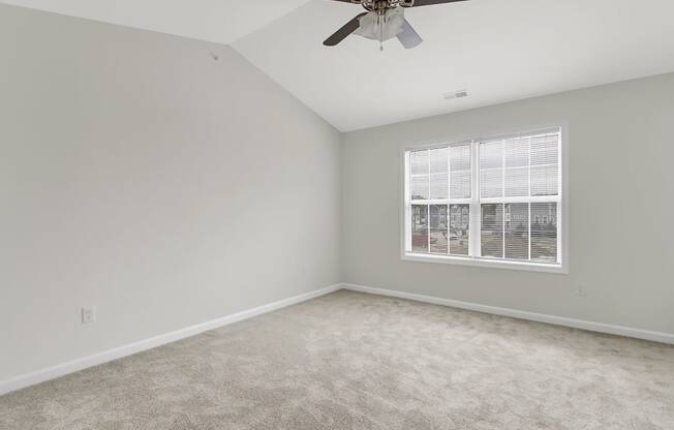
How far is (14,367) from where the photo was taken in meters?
2.39

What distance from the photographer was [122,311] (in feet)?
9.64

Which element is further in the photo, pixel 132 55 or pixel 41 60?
pixel 132 55

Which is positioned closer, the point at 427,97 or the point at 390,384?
the point at 390,384

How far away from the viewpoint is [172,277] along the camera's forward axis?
10.8 feet

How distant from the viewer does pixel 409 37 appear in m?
2.39

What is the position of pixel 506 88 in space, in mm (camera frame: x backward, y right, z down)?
(-3684, 1786, -1338)

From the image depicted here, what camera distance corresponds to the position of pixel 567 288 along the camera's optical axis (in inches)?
142

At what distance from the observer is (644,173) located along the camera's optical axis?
3205 millimetres

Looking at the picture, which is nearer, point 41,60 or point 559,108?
point 41,60

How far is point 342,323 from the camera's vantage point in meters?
3.76

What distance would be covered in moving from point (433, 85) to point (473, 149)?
0.96 metres

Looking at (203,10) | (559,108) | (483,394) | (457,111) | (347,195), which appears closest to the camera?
(483,394)

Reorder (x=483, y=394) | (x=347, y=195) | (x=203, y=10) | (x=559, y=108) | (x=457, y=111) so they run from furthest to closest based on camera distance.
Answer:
1. (x=347, y=195)
2. (x=457, y=111)
3. (x=559, y=108)
4. (x=203, y=10)
5. (x=483, y=394)

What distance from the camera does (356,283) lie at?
17.3ft

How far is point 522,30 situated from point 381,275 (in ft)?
10.9

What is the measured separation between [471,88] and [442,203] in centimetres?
144

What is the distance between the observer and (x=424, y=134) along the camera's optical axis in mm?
4590

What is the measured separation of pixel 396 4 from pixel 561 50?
187 centimetres

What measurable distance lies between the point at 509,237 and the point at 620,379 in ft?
6.01

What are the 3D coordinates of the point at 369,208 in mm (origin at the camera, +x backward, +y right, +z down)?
(-5109, 477, -98)

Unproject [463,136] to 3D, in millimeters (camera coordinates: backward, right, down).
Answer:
(-4273, 1552, -957)

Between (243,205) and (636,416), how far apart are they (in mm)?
3601
